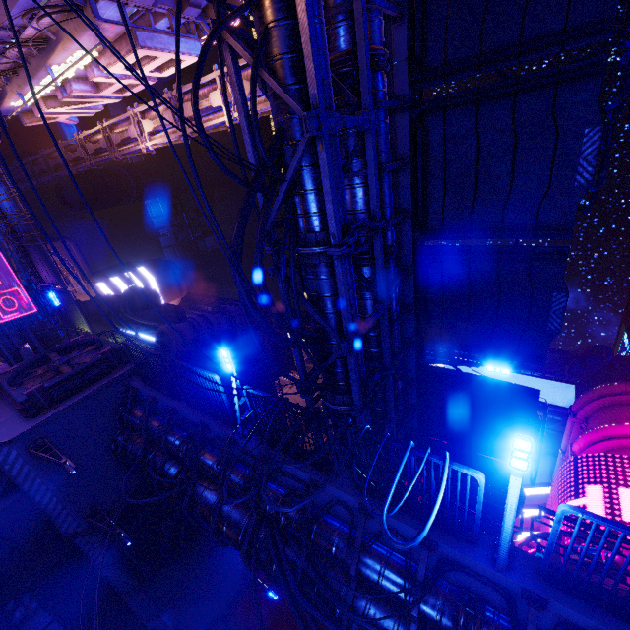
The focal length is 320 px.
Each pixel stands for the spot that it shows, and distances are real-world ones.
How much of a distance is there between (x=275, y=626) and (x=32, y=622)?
1501 cm

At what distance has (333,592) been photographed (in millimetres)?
7984

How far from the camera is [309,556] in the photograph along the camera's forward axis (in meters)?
8.80

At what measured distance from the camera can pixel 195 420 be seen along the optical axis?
11938 millimetres

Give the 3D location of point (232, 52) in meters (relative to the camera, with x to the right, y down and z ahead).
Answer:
(-1.67, -5.33, 6.40)

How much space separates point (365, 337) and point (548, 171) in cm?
703

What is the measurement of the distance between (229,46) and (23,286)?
98.8 ft

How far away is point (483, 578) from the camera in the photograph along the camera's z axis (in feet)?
21.7

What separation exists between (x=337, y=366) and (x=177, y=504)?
8.63m

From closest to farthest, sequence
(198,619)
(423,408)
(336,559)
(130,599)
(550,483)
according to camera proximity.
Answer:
(336,559), (423,408), (130,599), (198,619), (550,483)

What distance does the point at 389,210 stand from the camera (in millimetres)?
9547

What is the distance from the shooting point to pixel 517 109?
8133 millimetres

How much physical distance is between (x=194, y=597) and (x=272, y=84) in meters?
27.2

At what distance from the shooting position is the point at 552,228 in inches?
348

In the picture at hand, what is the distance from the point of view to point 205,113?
2086cm

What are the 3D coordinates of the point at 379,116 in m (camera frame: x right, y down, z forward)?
(1.71, -5.26, 8.36)

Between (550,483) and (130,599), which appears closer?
(130,599)

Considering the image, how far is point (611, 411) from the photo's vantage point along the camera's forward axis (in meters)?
24.6

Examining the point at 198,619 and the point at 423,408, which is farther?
the point at 198,619

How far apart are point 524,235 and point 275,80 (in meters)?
7.98

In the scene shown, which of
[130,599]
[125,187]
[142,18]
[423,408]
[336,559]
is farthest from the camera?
[125,187]

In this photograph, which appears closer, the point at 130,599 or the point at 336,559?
the point at 336,559

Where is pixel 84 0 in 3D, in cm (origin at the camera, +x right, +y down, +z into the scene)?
(-832, -1133, 1135)
